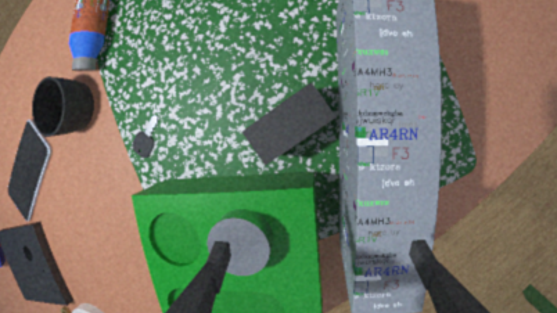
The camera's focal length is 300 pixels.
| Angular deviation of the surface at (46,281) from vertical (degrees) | 89 |
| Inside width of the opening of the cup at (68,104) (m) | 0.063 |
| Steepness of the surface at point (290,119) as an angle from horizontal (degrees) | 0 |
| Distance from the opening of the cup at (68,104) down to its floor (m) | 0.052 |
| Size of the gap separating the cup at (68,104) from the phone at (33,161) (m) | 0.048 |
